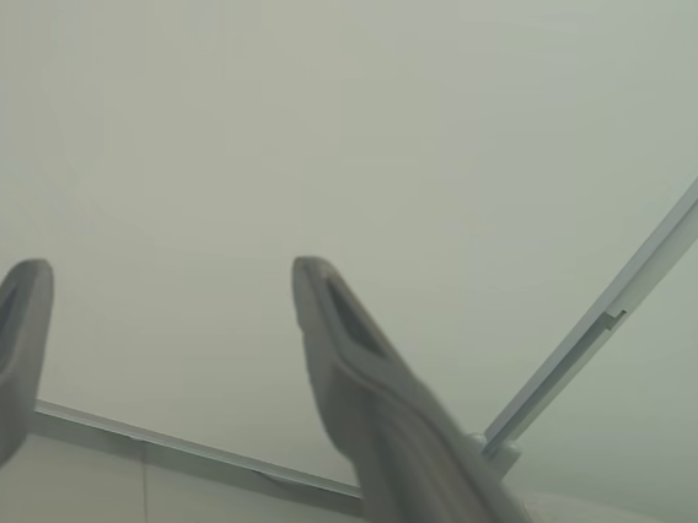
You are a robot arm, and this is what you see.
1. Which one is deeper in the image, pixel (x=597, y=495) or pixel (x=511, y=176)?
pixel (x=597, y=495)
2. How far is pixel (x=616, y=168) from me, looking through this camera (centimetres)? Just the number.
85.3
3. When you look at this photo, can you tell me which of the two, pixel (x=488, y=48) or pixel (x=175, y=9), is positioned farther away from the camera that took it?
pixel (x=488, y=48)
4. Estimate the real-world distance between pixel (x=175, y=9) and pixel (x=506, y=440). [centimetres] Just the number.
84.0
5. Range to pixel (x=253, y=30) (centimetres)? Just the number.
60.3
